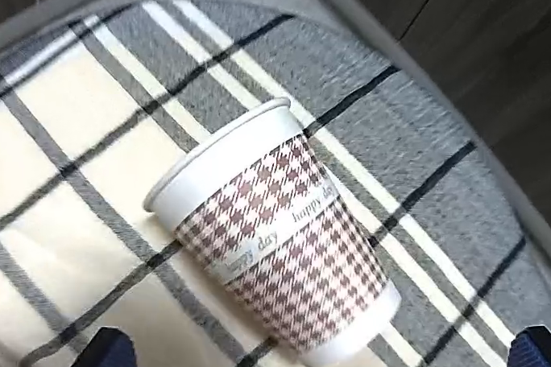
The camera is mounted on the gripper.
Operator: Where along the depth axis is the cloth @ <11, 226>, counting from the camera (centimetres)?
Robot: Approx. 20.0 centimetres
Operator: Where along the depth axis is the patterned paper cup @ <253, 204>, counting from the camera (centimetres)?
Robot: Approx. 17.1 centimetres
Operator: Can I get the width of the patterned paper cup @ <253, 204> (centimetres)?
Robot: Approx. 5.6 centimetres
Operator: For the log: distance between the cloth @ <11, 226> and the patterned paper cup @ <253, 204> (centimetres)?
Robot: Approx. 12.5 centimetres
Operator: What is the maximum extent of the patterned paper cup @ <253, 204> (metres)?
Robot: Approx. 0.095 metres
